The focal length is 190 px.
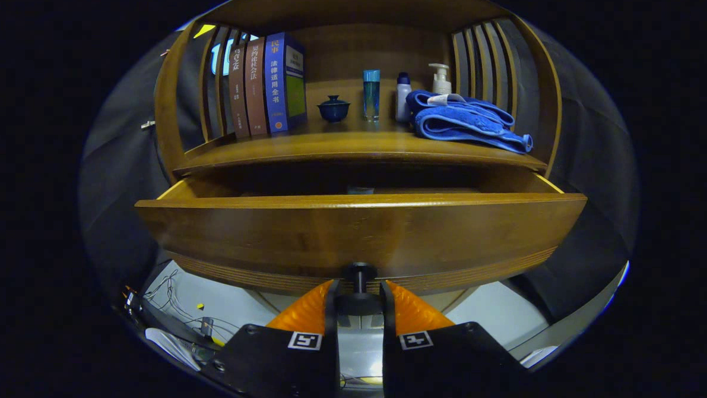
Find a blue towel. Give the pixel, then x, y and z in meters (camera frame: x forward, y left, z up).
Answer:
(463, 122), at (0.197, -0.136, 0.111)

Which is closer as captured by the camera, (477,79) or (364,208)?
(364,208)

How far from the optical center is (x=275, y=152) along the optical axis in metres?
0.191

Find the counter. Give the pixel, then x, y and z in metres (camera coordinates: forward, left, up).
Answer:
[346, 145], at (0.197, 0.008, 0.064)

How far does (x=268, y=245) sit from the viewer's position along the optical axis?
123 millimetres

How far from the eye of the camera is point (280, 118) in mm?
328

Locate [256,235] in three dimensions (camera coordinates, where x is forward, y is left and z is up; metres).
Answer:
(0.118, 0.066, -0.028)

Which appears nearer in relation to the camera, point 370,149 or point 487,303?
point 370,149

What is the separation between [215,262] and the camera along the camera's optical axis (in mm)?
143

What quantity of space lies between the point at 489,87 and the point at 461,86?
0.129 metres

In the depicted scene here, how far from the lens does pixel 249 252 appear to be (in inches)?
5.08

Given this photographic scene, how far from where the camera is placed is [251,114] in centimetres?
31.4

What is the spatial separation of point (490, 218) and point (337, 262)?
0.367ft

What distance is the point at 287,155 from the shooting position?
0.176 meters

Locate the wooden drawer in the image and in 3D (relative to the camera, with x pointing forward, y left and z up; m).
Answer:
[357, 234], at (0.115, -0.002, -0.025)

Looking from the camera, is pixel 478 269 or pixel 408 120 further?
pixel 408 120

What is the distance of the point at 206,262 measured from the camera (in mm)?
145

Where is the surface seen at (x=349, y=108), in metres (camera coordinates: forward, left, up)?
(0.465, 0.012, 0.276)

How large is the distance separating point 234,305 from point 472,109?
114.9 centimetres

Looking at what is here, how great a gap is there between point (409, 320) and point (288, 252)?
0.093 meters
